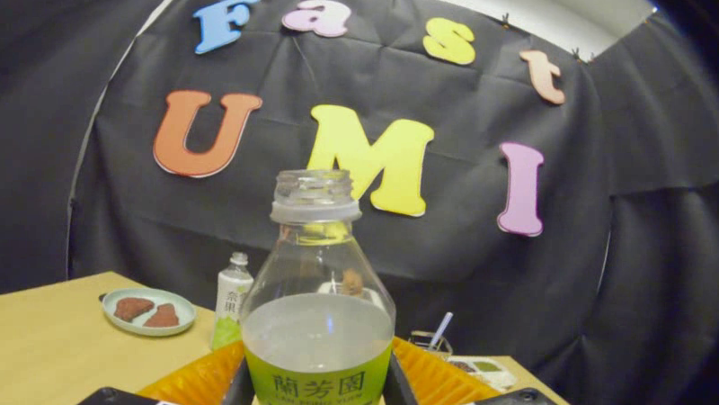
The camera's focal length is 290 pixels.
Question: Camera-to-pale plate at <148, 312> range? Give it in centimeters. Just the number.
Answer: 44.3

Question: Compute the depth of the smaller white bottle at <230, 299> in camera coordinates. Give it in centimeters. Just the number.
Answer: 42.6

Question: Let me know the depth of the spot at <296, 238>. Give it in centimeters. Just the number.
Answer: 10.2

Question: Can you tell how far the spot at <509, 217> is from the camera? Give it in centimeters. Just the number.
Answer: 73.4

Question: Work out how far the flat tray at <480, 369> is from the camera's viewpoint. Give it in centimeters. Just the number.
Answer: 49.9

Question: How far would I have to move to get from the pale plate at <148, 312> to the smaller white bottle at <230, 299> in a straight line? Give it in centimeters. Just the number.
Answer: 23.4

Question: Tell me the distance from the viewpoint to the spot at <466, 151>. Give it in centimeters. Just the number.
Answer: 78.1

